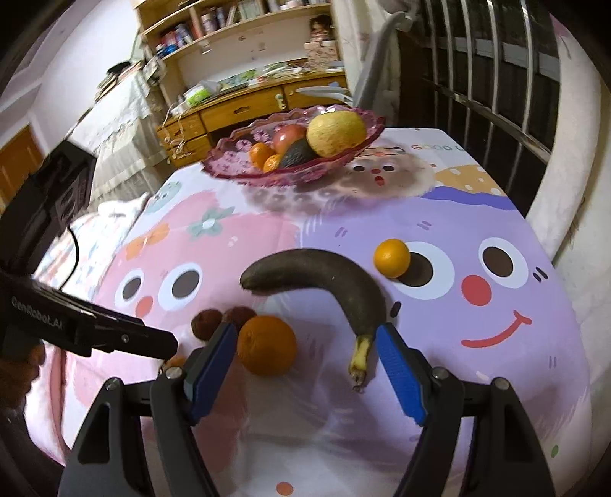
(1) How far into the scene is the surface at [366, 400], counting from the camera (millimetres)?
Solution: 139
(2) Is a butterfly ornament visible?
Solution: nope
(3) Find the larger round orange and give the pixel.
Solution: [266, 346]
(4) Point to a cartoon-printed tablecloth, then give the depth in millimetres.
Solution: [477, 237], 201 millimeters
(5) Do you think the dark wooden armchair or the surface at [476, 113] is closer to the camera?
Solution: dark wooden armchair not found
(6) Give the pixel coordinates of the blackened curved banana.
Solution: [325, 283]
